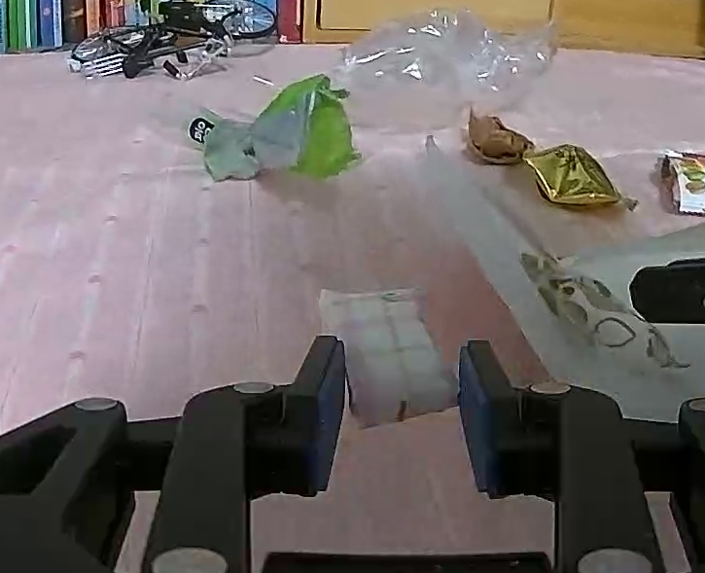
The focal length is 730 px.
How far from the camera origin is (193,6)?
0.588m

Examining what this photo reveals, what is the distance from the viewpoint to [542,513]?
0.200m

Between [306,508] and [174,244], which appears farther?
[174,244]

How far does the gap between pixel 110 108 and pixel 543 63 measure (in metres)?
0.287

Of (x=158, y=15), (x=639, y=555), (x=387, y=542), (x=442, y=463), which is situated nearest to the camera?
(x=639, y=555)

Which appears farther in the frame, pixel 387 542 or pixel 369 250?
pixel 369 250

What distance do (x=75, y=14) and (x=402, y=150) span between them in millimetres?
398

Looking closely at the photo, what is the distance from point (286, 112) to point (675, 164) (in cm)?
21.7

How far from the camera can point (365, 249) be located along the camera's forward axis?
321mm

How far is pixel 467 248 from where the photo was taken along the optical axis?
0.324 meters

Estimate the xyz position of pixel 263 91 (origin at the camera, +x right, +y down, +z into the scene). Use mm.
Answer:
(-65, -136, 501)

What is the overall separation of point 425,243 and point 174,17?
1.353 feet

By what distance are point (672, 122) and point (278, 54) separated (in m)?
0.324

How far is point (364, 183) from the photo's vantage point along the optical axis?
37.5 cm

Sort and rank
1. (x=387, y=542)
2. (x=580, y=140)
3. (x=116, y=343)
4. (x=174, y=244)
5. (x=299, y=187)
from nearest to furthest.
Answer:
1. (x=387, y=542)
2. (x=116, y=343)
3. (x=174, y=244)
4. (x=299, y=187)
5. (x=580, y=140)

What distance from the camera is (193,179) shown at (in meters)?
0.368

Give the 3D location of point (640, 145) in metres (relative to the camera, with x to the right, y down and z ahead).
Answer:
(0.189, -0.090, 0.446)

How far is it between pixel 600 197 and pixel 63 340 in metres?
0.258

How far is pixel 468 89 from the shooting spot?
40.4 cm

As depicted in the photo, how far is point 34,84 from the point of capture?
1.624 ft

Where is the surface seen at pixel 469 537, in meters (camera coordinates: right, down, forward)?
(0.031, 0.071, 0.193)

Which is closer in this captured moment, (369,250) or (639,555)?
(639,555)

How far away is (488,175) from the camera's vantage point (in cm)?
38.9
